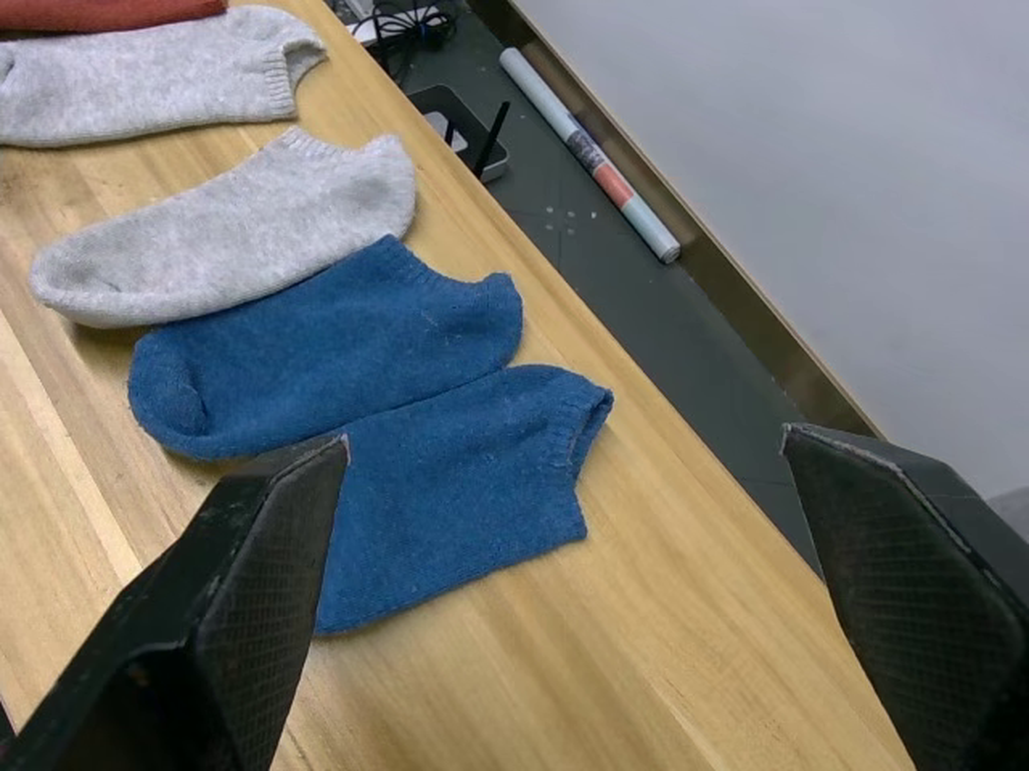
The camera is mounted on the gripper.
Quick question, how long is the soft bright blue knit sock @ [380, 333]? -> 7.1 inches.
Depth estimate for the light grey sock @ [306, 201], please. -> 13.1 inches.
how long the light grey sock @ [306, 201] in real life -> 7.4 inches.
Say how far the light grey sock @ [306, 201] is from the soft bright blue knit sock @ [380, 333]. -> 3.6 inches.
